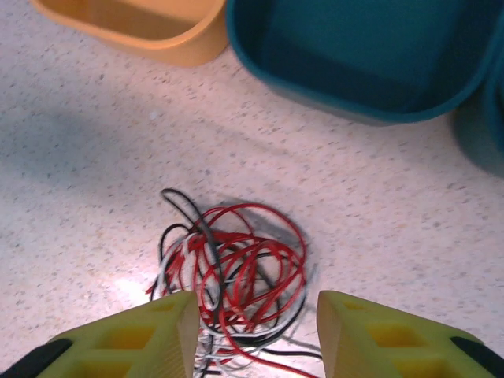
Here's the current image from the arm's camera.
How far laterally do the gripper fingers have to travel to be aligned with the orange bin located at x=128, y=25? 115 millimeters to the left
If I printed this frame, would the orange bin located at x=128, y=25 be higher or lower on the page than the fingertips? higher
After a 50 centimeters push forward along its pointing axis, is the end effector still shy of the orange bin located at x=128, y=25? no
